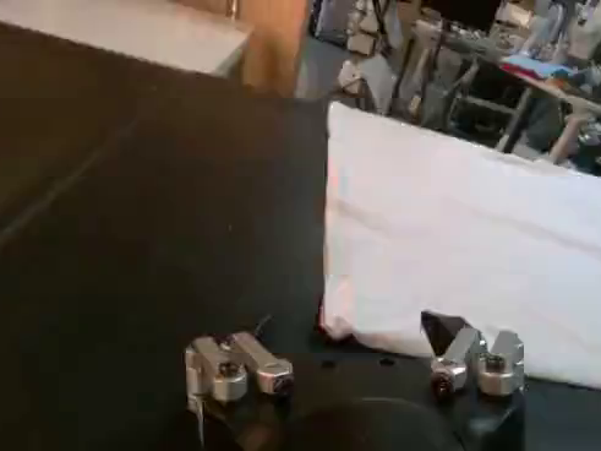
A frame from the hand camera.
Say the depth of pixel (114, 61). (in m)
0.576 meters

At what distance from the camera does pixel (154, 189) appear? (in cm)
34.1 centimeters

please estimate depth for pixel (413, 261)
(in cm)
33.5 centimeters

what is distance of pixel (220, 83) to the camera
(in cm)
60.0 centimeters

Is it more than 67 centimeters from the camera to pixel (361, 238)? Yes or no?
no

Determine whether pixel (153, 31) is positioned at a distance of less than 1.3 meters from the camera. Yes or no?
yes

